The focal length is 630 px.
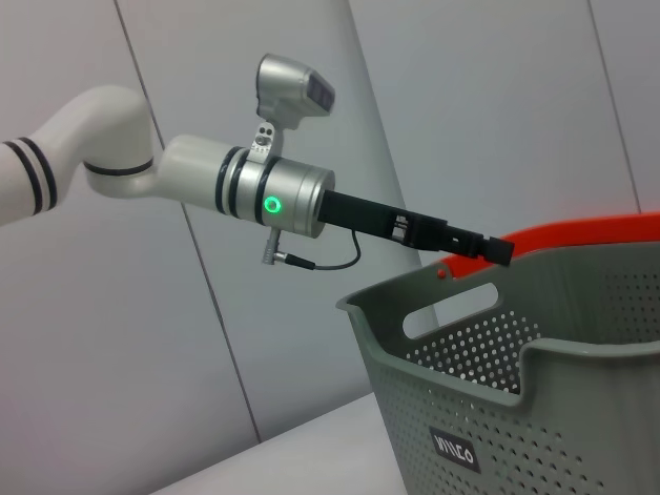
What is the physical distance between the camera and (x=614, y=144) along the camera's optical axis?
580 millimetres

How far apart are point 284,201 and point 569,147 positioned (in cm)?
30.5

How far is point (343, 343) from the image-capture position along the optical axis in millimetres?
914

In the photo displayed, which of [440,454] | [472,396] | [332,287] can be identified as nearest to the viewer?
[472,396]

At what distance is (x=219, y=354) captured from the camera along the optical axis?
2.809 ft

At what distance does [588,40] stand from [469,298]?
417 mm

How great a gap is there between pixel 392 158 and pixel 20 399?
0.573 metres

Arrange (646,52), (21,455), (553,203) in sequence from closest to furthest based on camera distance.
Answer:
(646,52) → (553,203) → (21,455)

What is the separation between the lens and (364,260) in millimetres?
923

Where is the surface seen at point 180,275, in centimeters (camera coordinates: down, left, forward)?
(3.7, 19.6, 83.7)

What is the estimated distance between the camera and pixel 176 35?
2.717ft

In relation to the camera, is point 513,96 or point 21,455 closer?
point 513,96

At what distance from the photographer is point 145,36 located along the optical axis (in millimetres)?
815

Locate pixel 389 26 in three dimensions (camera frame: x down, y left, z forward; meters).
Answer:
(-0.287, -0.077, 0.832)

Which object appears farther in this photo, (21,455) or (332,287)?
(332,287)

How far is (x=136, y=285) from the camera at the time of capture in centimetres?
81.9

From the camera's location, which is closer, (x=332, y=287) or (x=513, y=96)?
(x=513, y=96)

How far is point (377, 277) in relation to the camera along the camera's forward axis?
93.0cm

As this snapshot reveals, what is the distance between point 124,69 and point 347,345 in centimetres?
47.3

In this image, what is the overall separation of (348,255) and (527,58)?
37.8cm

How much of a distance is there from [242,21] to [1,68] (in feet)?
0.985

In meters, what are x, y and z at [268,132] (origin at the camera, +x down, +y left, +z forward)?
(-0.095, 0.051, 0.530)

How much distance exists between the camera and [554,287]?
2.111 ft
